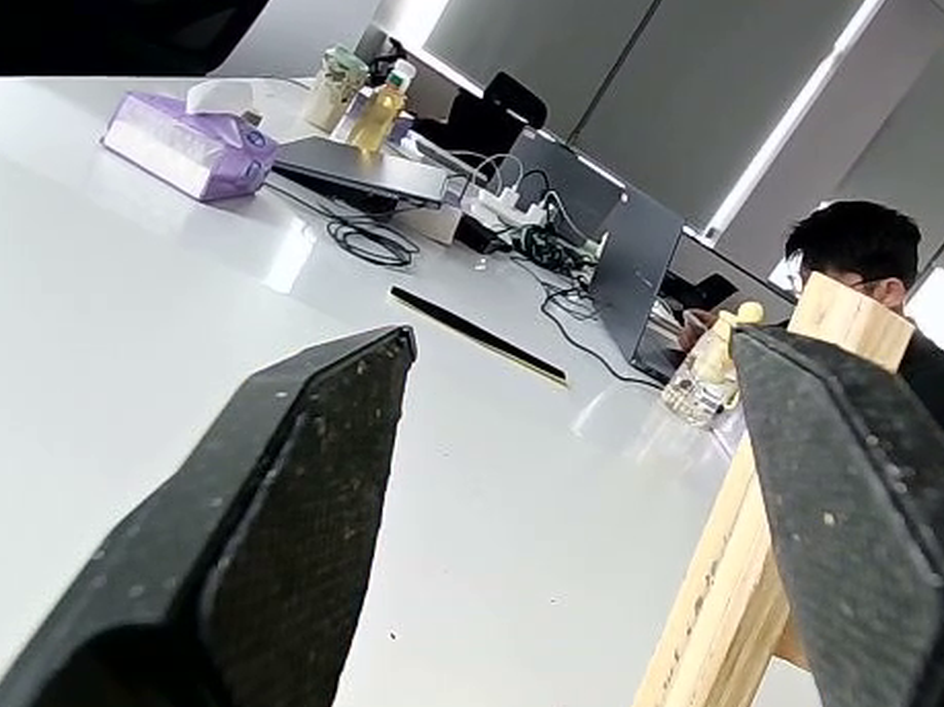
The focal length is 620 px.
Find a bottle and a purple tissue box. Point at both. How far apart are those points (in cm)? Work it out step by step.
Bottle: at (367, 132), depth ~ 112.9 cm
Purple tissue box: at (212, 157), depth ~ 54.8 cm
Difference in the image plane ~ 18.5 cm
Depth difference = 112.9 - 54.8 = 58.1 cm
Distance = sqrt(difference in the image plane**2 + depth difference**2) = sqrt(18.5**2 + 58.1**2) = 61.0 cm
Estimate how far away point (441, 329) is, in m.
0.624
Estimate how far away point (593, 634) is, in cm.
35.2
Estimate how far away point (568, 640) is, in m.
0.335
